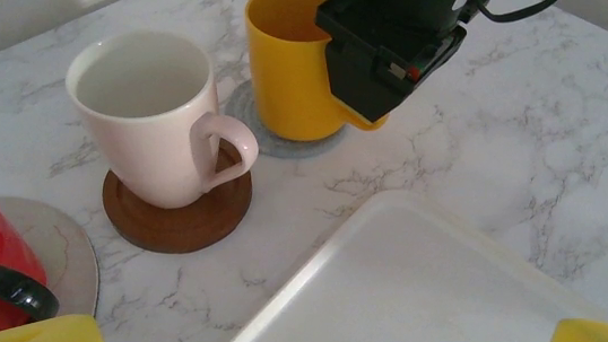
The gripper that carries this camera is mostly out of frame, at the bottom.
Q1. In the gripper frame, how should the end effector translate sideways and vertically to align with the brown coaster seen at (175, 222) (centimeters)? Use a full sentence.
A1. Move the gripper 11 cm to the left and 9 cm down.

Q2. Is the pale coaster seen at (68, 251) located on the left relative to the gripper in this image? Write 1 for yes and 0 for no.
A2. 1

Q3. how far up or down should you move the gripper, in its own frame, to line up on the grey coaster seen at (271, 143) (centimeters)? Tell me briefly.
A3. Shift 7 cm down.

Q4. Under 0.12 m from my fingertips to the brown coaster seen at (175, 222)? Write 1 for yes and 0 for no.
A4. 0

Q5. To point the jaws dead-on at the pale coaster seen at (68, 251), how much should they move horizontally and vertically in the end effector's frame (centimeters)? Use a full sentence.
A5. It's 18 cm to the left and 10 cm down in the gripper's frame.

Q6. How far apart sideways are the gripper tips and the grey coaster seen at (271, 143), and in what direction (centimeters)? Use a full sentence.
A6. The arm's lateral step to align the jaws with the grey coaster seen at (271, 143) is 5 cm to the left.

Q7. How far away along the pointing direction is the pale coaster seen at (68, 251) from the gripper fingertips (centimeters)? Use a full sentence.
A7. To be level with the pale coaster seen at (68, 251), the gripper must still advance 17 cm.

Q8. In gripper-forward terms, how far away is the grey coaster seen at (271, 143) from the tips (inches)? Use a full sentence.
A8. The remaining forward travel before the fingers are even with the grey coaster seen at (271, 143) is 11 in.

